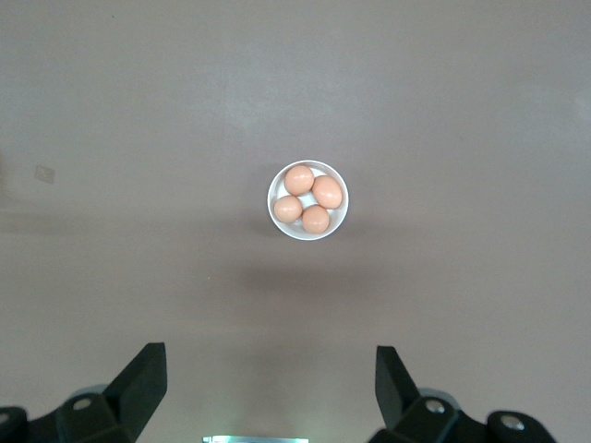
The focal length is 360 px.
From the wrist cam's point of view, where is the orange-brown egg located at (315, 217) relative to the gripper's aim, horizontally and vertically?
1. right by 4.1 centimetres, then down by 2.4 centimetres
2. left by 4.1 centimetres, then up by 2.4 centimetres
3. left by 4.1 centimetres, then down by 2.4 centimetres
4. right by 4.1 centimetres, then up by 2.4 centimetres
4
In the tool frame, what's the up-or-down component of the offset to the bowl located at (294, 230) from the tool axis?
up by 0.3 centimetres
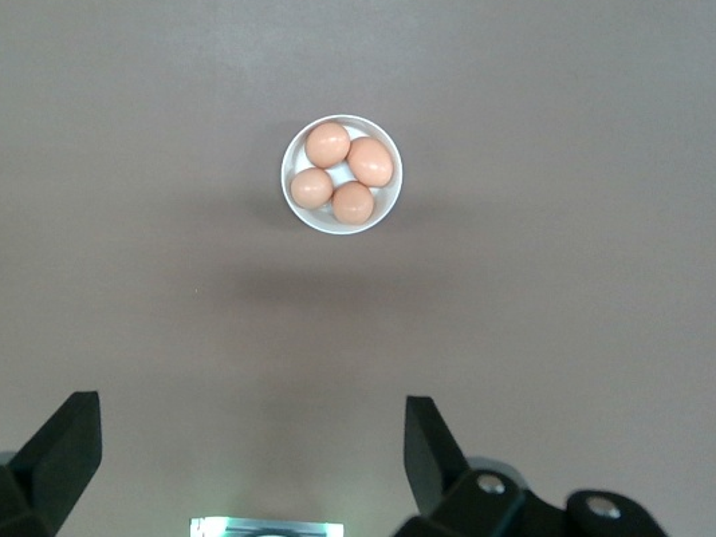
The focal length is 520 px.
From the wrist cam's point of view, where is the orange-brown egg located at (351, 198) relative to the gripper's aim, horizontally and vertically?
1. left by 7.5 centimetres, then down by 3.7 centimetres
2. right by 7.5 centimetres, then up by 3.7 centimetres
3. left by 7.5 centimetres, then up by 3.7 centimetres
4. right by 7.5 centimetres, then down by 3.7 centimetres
2
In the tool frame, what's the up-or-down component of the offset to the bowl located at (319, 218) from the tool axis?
up by 1.5 centimetres
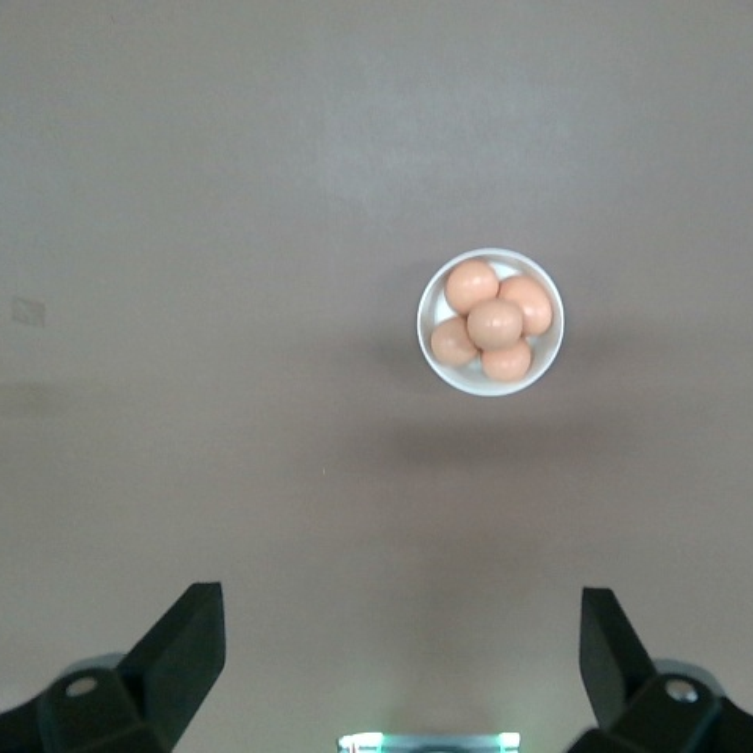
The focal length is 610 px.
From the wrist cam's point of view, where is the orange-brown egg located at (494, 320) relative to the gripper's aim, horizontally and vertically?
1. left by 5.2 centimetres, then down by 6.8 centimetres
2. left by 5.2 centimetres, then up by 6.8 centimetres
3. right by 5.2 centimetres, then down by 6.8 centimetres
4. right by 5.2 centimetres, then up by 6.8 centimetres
4
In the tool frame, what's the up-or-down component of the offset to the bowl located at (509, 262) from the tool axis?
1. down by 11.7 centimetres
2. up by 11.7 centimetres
2
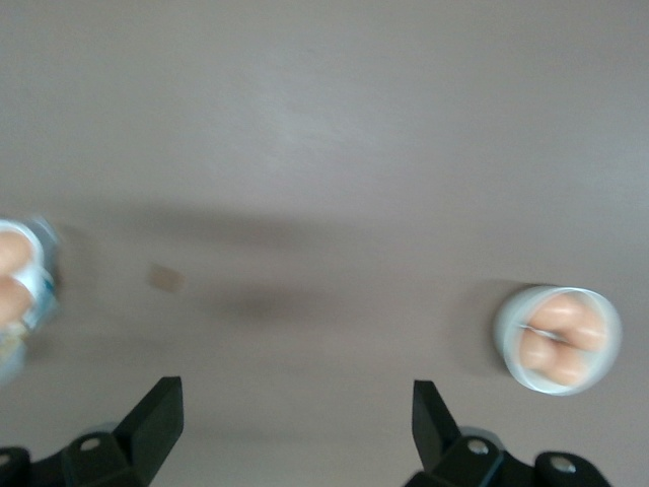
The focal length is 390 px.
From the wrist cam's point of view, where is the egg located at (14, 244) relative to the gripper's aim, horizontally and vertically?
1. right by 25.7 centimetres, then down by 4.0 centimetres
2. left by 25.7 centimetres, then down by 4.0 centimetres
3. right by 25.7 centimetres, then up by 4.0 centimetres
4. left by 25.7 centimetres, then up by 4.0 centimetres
4
